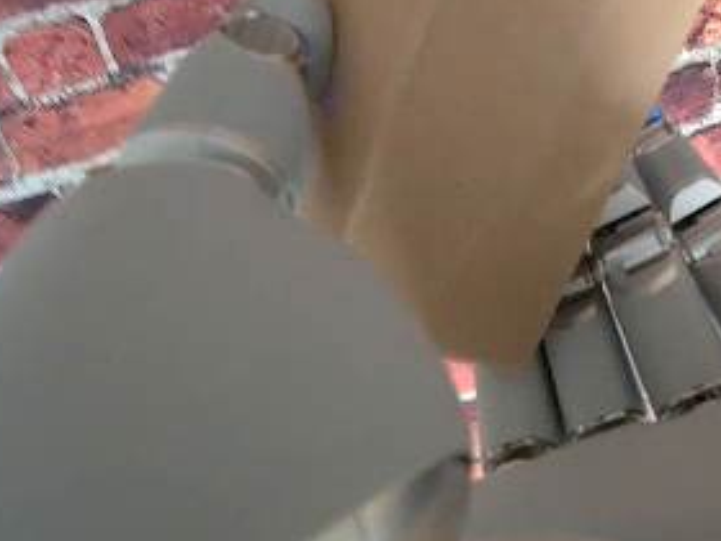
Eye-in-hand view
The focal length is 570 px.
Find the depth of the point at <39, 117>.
I'd say 71.0 cm.
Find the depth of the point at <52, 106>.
I'd say 70.6 cm.
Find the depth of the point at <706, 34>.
I'd say 56.2 cm.
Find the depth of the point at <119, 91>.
I'd say 69.1 cm.
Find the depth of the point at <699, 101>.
I'd say 57.5 cm.
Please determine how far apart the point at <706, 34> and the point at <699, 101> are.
Roughly 6.6 cm.
